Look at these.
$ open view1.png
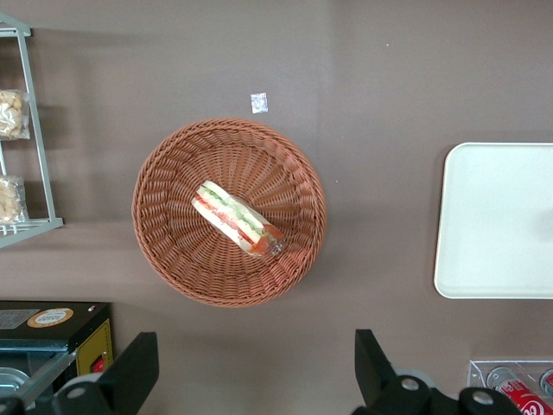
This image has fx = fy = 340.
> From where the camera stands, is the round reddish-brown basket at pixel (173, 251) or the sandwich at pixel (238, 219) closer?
the sandwich
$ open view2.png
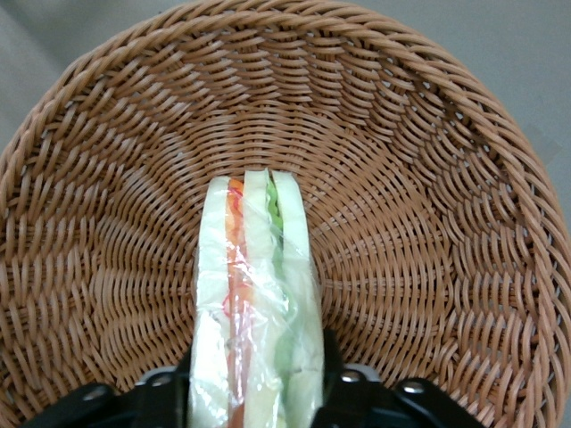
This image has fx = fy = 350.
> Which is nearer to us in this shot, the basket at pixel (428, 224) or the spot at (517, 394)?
the spot at (517, 394)
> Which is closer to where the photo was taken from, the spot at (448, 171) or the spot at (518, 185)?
the spot at (518, 185)
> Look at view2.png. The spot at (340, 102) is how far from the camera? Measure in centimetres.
~19.5 centimeters
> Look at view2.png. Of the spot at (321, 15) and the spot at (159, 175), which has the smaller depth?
the spot at (321, 15)
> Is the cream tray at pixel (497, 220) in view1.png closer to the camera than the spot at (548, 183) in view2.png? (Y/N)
N
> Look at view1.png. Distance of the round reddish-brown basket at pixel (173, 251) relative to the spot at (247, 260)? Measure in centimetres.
~12.4 centimeters
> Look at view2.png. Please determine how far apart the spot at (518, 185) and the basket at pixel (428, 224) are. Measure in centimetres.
~5.3 centimeters
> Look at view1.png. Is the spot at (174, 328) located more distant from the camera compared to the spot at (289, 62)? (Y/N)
Y
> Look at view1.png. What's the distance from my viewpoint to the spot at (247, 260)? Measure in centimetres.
~56.6 centimeters
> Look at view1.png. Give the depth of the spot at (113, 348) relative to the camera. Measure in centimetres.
~61.6 centimeters
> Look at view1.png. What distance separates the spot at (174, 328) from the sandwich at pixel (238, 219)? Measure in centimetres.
~28.0 centimeters
